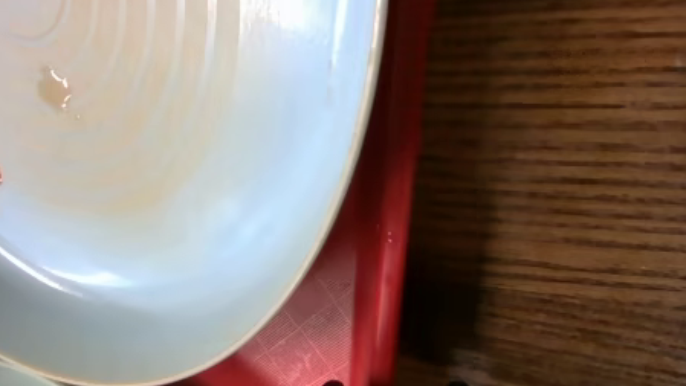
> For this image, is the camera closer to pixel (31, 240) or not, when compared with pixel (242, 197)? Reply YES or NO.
NO
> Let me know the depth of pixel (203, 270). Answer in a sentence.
Looking through the camera, pixel (203, 270) is about 11.6 centimetres away.
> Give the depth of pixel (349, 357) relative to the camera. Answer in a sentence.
From the lens, pixel (349, 357) is about 10.7 centimetres away.
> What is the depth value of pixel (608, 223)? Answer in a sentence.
The estimated depth of pixel (608, 223) from the camera is 8.4 centimetres.
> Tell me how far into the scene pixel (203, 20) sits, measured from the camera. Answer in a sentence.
The camera is separated from pixel (203, 20) by 10.3 centimetres.
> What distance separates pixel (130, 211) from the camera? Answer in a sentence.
Measured from the camera, pixel (130, 211) is 12.0 centimetres away.
